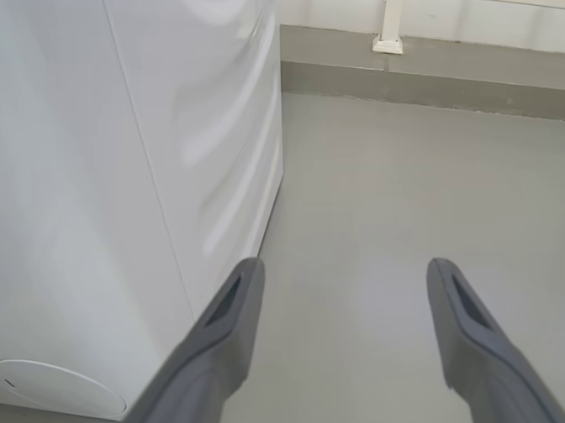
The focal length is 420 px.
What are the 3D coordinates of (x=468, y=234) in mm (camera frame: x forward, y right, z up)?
(568, 266, -33)

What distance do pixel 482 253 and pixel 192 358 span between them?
54.9 cm

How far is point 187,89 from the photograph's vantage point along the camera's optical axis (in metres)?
0.263

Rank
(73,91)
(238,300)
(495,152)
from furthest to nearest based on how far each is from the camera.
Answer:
1. (495,152)
2. (73,91)
3. (238,300)

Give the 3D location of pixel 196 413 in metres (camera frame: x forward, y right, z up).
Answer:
(0.067, -0.013, -0.032)

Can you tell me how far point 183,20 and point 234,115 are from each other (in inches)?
5.01

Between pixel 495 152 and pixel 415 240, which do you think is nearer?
pixel 415 240

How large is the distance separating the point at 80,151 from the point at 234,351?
12.8 cm

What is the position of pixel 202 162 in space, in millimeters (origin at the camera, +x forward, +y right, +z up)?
(305, -57, 36)

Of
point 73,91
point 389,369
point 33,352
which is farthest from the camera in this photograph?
point 389,369

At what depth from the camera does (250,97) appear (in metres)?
0.414

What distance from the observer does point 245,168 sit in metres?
0.425

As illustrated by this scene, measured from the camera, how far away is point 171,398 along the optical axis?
0.066 meters

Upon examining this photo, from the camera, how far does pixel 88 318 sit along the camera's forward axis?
0.259 meters

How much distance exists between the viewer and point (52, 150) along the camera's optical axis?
0.171m

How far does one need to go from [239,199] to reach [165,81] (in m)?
0.196

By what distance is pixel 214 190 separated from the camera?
340 mm

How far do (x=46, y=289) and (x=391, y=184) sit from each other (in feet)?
1.703

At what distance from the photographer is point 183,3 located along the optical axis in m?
0.243

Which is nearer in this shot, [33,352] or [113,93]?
[113,93]

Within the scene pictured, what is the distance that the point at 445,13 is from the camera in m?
0.929

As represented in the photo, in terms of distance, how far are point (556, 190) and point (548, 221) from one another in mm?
91

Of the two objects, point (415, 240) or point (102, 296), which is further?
point (415, 240)
